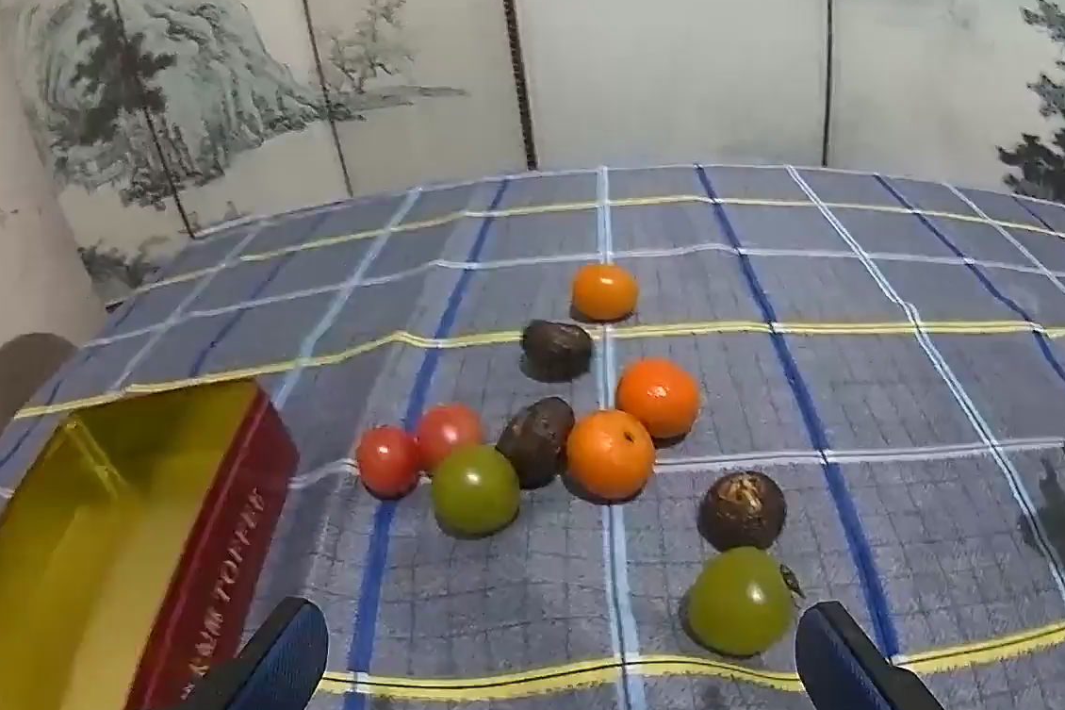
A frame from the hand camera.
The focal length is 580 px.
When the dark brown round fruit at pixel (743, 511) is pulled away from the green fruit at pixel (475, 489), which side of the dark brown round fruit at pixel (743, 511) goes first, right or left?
right
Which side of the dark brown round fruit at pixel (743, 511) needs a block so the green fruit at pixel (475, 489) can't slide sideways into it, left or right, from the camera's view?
left
